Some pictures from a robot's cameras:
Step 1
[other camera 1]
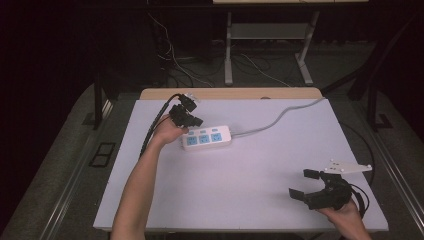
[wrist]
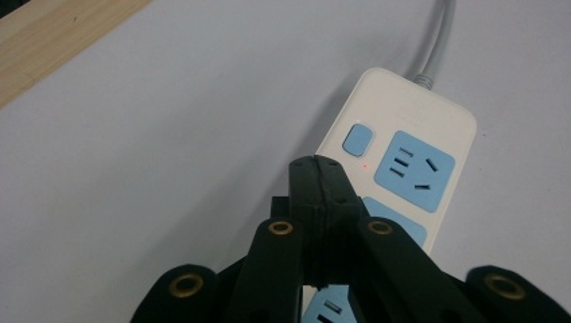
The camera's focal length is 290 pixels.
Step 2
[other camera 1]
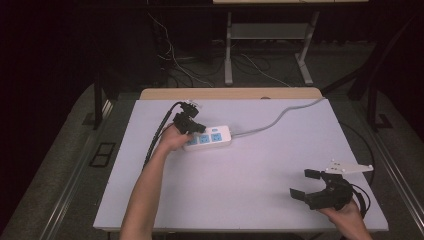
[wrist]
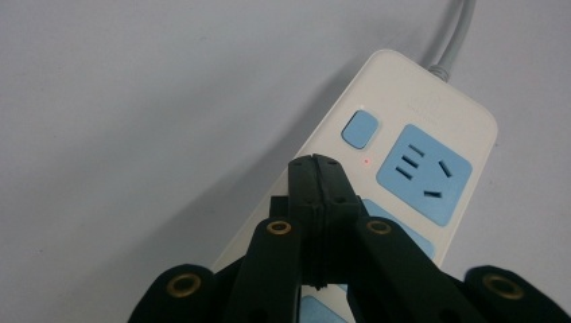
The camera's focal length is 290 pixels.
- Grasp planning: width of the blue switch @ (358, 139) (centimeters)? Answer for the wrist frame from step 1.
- Maybe 1.1 centimetres.
